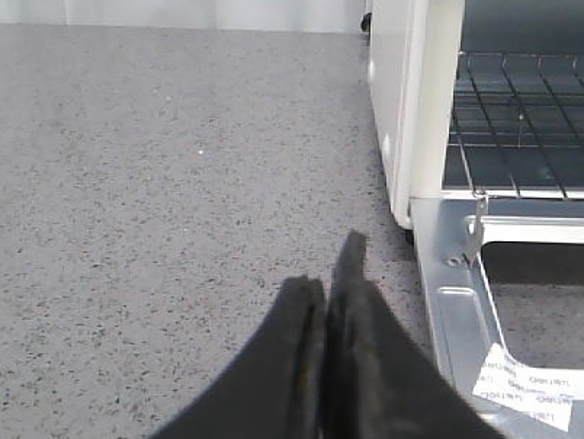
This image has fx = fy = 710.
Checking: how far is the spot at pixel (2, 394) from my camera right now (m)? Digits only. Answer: 0.340
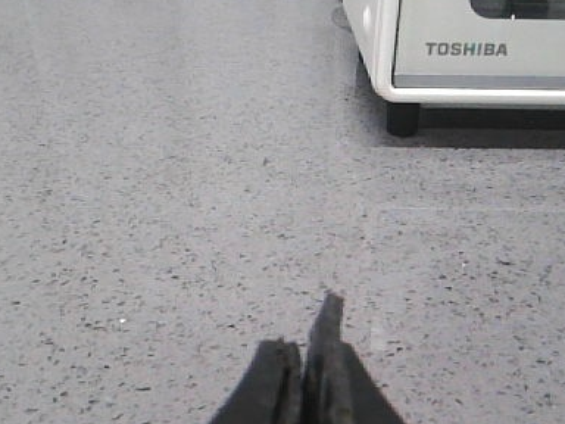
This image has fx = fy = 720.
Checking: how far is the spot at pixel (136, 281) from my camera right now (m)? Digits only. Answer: 0.266
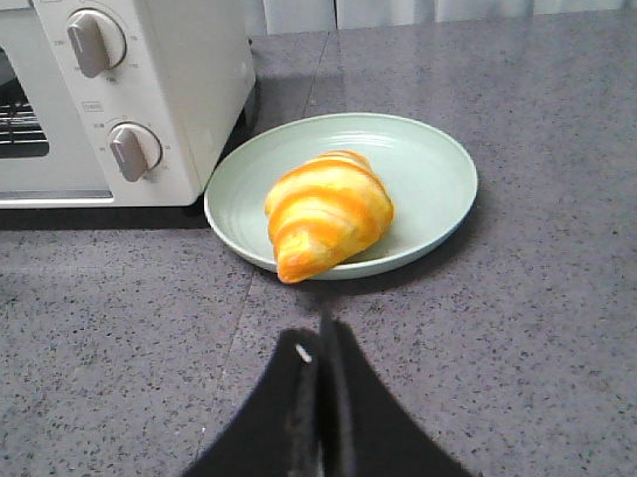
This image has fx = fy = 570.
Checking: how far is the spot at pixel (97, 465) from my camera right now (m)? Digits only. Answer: 0.291
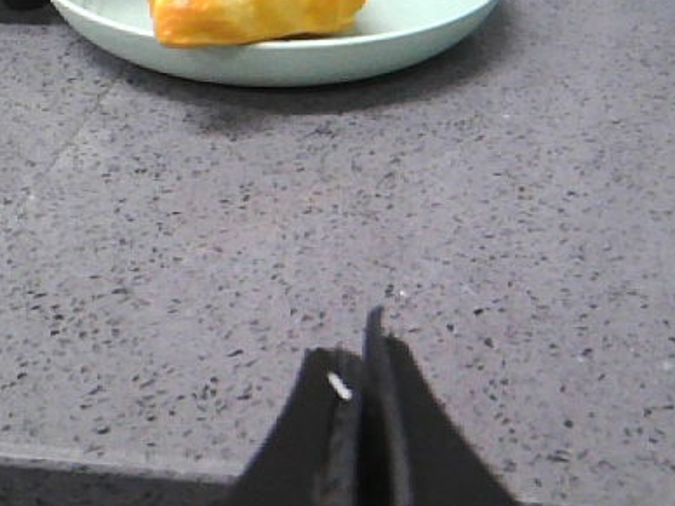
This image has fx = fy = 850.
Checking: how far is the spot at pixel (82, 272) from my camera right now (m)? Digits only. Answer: 0.231
